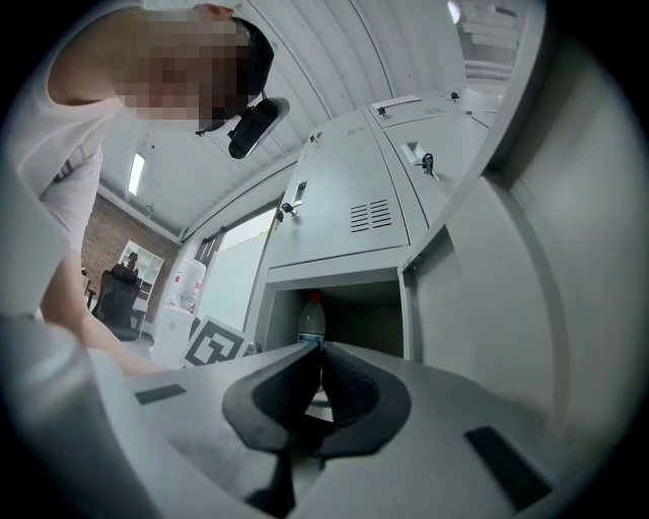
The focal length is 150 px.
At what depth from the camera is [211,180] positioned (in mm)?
2013

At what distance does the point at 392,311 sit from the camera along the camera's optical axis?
497 mm

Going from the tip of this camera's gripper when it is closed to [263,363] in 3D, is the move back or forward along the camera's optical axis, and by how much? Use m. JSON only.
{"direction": "back", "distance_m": 0.037}

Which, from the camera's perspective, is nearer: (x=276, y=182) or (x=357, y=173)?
(x=357, y=173)

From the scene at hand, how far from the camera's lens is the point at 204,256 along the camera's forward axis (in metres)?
2.721

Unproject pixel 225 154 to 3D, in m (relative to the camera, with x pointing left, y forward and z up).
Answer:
(1.379, 1.650, 1.528)

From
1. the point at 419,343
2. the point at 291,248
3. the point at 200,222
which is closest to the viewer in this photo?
the point at 419,343

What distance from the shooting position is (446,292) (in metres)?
0.106

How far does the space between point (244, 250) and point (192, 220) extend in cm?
245.4

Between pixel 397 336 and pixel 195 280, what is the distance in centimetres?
155.3

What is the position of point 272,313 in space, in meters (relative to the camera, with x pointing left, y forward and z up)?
(0.100, 0.278, -0.096)

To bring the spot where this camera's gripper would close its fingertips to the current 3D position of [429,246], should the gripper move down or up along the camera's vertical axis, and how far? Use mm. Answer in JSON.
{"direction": "up", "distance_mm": 68}

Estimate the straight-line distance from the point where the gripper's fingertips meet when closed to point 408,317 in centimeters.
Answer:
10.6

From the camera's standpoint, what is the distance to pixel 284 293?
316 mm

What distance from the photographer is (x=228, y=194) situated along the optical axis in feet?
7.176

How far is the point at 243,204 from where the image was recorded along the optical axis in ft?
7.132

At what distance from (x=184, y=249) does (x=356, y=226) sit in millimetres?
4301

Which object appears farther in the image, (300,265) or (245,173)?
(245,173)

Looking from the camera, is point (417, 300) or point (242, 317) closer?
point (417, 300)

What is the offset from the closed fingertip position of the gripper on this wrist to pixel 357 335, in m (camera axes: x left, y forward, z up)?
(-0.125, 0.408, -0.203)

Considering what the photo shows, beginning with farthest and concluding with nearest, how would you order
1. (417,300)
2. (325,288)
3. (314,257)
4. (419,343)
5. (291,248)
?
(325,288)
(291,248)
(314,257)
(417,300)
(419,343)

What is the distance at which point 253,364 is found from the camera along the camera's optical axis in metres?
0.067

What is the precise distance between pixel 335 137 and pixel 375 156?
0.296m

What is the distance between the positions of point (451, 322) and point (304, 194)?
1.238 feet

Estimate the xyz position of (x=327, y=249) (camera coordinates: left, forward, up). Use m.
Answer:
(-0.004, 0.250, 0.023)

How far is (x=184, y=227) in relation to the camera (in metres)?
3.087

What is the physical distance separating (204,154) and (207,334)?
2716mm
